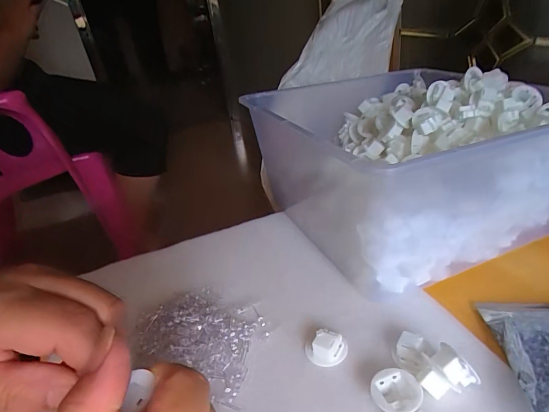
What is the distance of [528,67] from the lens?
0.817 metres

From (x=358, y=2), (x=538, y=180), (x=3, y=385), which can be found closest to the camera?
(x=3, y=385)

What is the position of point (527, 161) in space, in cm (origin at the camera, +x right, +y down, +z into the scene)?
(21.6, -3.8, 29.8)

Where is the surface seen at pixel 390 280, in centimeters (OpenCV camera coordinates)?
(9.9, 6.4, 30.7)

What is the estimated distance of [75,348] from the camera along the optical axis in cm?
16.7

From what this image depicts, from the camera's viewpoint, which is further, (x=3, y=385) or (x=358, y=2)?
(x=358, y=2)

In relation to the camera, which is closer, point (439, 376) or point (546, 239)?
point (439, 376)

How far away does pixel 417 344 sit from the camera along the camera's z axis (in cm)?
26.8

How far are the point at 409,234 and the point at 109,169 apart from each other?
3.213 feet

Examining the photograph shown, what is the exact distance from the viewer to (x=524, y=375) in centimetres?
23.7

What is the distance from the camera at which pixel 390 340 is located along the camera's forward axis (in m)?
0.285

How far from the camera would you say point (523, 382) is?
0.760 feet

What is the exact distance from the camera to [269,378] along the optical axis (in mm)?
276

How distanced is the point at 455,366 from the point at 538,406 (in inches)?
2.05

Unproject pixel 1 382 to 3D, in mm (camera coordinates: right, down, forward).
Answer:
(-116, 75, 168)

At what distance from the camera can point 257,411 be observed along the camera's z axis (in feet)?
0.846

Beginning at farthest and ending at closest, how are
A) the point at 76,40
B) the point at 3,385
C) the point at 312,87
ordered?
1. the point at 76,40
2. the point at 312,87
3. the point at 3,385

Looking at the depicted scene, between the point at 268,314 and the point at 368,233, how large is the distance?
0.114m

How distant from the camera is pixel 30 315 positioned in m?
0.166

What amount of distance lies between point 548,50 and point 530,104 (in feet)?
1.934

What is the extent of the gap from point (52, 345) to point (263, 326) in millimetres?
179

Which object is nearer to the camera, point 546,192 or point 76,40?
point 546,192

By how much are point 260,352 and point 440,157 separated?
0.201m
